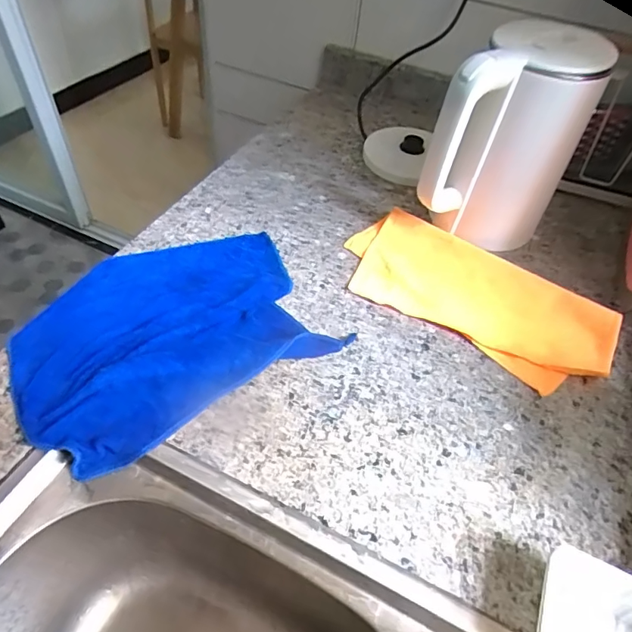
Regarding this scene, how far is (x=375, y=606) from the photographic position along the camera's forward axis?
0.331 metres

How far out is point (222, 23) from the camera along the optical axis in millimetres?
885

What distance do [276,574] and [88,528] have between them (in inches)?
6.28

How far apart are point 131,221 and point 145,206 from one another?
0.283 feet

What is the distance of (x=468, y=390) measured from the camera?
438 millimetres

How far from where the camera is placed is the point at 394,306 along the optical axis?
497 millimetres

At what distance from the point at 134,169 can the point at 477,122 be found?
1724 mm

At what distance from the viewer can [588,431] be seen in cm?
41.8

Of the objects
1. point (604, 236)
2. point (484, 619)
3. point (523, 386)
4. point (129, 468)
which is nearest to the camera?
point (484, 619)

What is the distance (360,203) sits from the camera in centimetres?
60.5

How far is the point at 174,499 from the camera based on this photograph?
1.212ft

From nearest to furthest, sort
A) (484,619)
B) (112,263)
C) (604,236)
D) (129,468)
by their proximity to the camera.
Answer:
(484,619) < (129,468) < (112,263) < (604,236)

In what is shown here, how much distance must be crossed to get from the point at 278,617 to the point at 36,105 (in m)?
1.470

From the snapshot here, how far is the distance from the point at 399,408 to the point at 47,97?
4.683 ft

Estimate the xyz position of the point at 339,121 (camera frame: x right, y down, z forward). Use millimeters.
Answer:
(37, -309, 730)

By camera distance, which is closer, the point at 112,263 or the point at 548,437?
the point at 548,437

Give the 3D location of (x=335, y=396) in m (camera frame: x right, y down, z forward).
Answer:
(0.018, 0.075, 0.425)

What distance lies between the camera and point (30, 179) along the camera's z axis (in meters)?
1.590

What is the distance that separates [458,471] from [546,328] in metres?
0.201

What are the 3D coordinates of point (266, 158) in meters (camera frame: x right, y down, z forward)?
(-0.072, -0.230, 0.671)

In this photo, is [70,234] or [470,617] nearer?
[470,617]

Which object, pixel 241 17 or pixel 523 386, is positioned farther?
pixel 241 17

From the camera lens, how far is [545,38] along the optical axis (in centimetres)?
44.5
